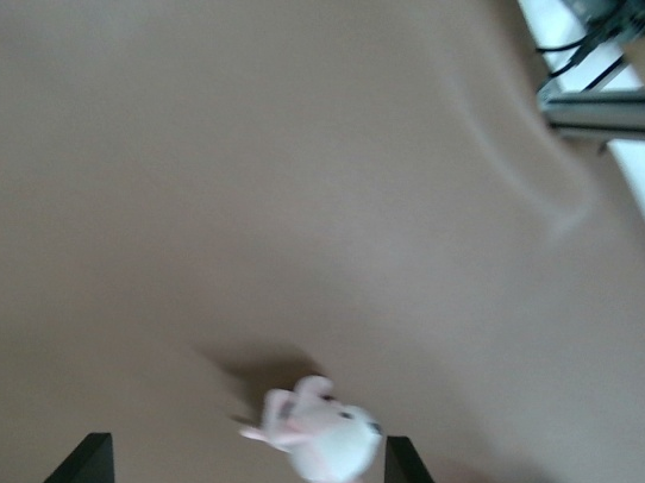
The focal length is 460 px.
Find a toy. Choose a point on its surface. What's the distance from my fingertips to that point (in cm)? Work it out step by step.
Where the fingertips would meet: at (249, 464), depth ≈ 16.4 cm
Toy: at (329, 439), depth ≈ 60.5 cm
Ahead = object depth - fingertip depth = 60.5 - 16.4 = 44.1 cm
Right of the fingertips ≈ 7.7 cm
Down from the fingertips ≈ 13.3 cm
Distance = √(ahead² + right² + down²) = √(44.1² + 7.7² + 13.3²) = 46.7 cm
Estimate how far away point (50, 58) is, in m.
0.488
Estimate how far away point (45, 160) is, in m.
0.523
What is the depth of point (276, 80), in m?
0.527
